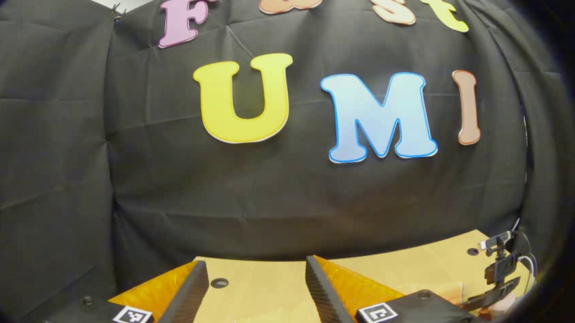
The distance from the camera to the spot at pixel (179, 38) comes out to 90.7 centimeters.
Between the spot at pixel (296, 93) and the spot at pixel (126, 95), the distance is 87.5 centimeters.
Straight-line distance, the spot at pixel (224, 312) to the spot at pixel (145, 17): 186.9 centimeters.
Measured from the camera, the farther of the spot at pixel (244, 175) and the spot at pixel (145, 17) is the spot at pixel (145, 17).
